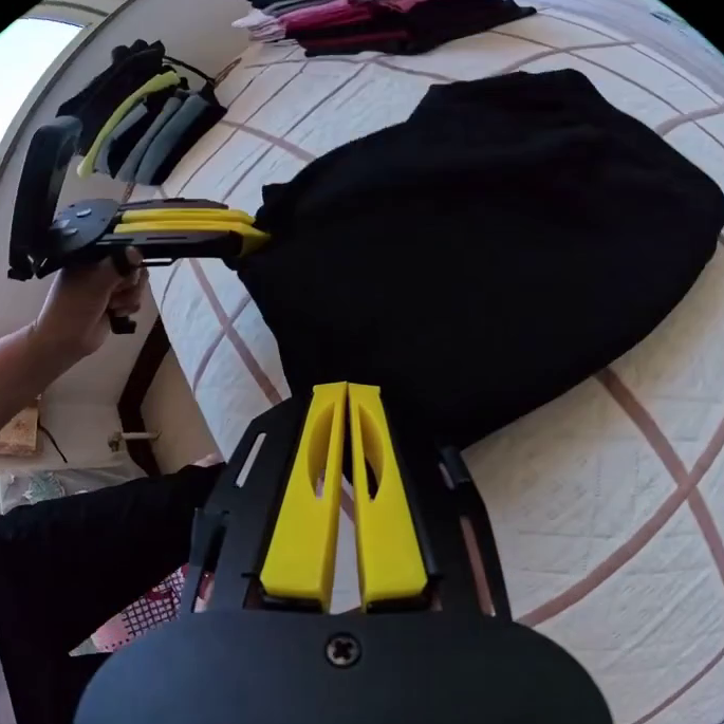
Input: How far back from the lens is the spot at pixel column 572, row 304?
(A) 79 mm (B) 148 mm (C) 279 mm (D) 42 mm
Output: (B) 148 mm
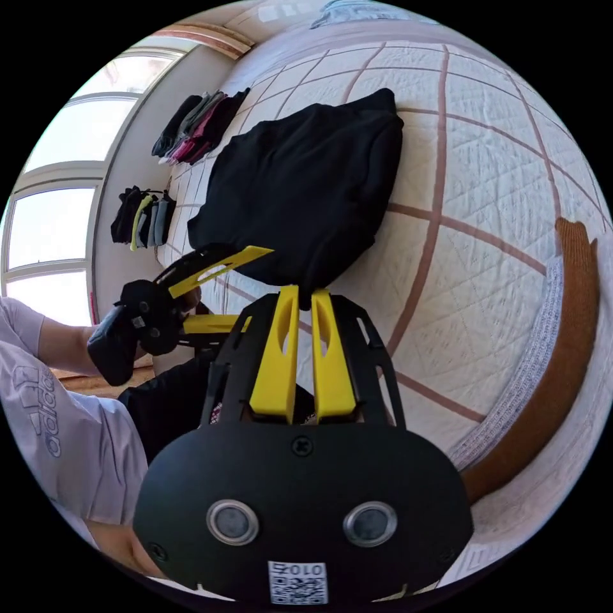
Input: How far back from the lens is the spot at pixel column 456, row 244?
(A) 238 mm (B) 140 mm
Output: (B) 140 mm
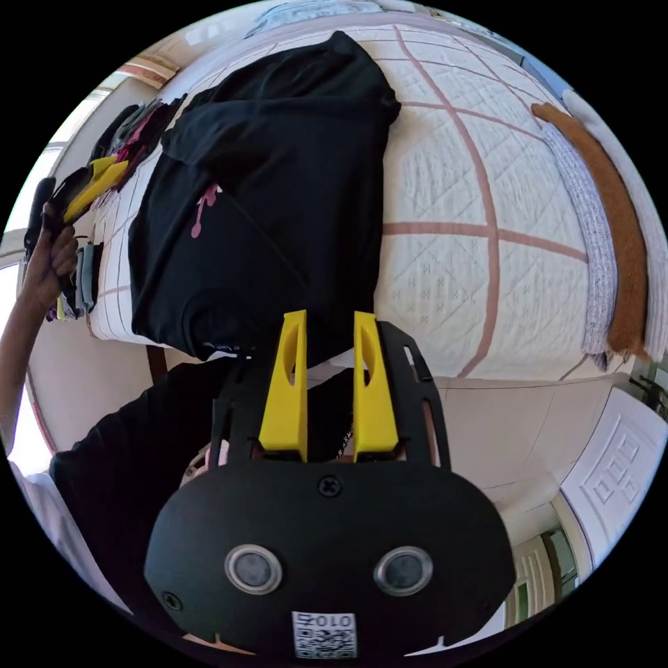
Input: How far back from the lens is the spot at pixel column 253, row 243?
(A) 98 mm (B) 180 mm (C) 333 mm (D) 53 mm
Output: (B) 180 mm
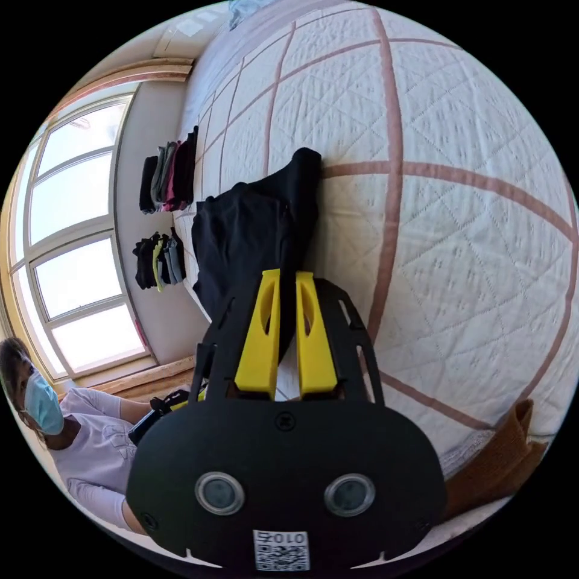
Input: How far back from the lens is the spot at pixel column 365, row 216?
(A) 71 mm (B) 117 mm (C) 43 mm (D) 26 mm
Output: (B) 117 mm
